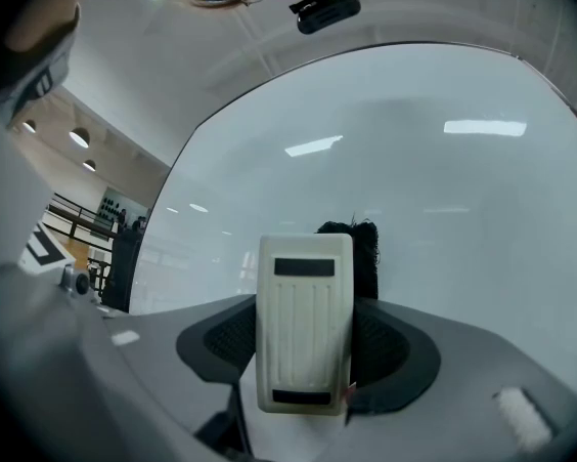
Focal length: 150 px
1. Find the eraser. Give the pixel, then the depth in cm.
column 304, row 320, 7.6 centimeters
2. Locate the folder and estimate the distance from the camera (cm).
I can't spot any folder.
3. Where along the depth axis is the surface at column 312, row 363, counting from the camera (cm)?
7.2 centimeters
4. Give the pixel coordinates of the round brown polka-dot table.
I don't see the round brown polka-dot table anywhere in the frame.
